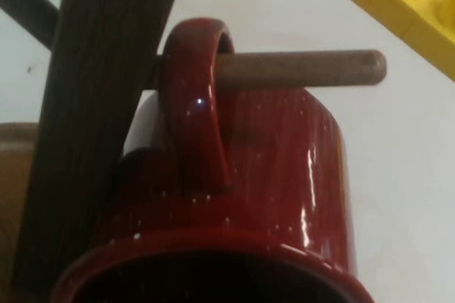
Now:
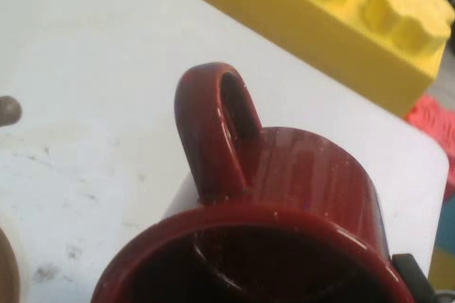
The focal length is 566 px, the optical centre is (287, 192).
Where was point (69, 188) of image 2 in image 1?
hidden
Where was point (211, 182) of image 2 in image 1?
moved
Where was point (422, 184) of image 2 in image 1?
out of view
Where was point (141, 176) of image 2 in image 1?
hidden
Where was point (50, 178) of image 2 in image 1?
hidden
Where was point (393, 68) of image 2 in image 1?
out of view
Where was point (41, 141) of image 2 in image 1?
hidden
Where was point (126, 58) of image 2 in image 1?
hidden
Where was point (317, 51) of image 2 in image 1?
out of view
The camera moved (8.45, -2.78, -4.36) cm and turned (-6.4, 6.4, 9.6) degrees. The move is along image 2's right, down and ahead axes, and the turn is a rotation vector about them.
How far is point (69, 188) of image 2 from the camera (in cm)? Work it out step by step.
Match in image 1: hidden, so can't triangulate
Depth by eye ~ 36.7 cm
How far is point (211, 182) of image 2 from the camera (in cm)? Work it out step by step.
Match in image 1: it moved, so can't triangulate
Depth by eye ~ 13.6 cm
